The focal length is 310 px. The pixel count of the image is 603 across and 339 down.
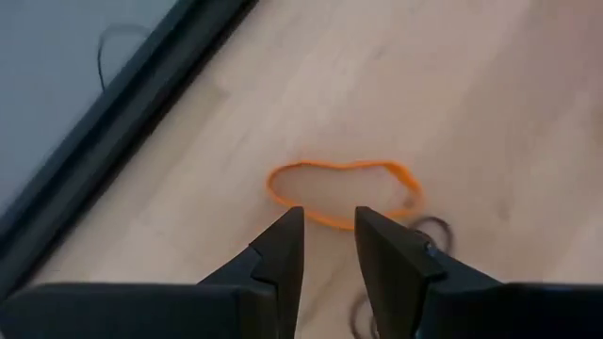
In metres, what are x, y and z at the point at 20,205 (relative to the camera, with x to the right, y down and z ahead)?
(-0.119, 0.014, 0.127)

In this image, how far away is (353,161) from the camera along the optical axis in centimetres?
15.3

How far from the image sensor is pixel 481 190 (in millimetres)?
156

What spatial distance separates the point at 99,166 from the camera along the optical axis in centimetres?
12.8

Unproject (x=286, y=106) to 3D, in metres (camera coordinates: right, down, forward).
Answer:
(-0.009, -0.032, 0.151)

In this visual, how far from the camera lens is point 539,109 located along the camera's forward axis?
0.158 m

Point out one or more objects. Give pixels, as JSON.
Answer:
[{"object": "orange band", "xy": [341, 191]}]

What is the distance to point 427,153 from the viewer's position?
0.155 meters

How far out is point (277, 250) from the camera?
73 millimetres

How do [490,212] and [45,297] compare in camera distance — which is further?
[490,212]

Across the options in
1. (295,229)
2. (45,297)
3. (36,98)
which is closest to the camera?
(45,297)

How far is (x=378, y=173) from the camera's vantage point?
153 mm

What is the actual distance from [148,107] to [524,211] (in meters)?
0.189

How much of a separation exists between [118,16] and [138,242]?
10.9 centimetres

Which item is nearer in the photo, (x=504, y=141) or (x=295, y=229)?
(x=295, y=229)

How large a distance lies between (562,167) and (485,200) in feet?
0.150

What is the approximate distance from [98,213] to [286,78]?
4.43 inches

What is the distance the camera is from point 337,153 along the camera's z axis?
15.2cm
